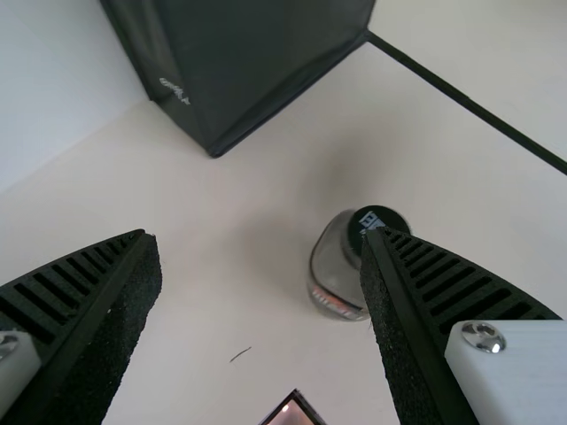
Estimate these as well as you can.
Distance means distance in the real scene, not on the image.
The Euclidean distance from the point at <446, 351> to the point at <413, 144> measures 37.8 cm.
The Euclidean distance from the point at <463, 382> to the point at <61, 354> measures 7.8 cm.
The Euclidean distance from the point at <563, 244> to the point at <153, 140> measures 47.2 cm.
Weighing the point at <153, 140> against the point at <66, 19> for camera distance, the nearer is the point at <66, 19>.
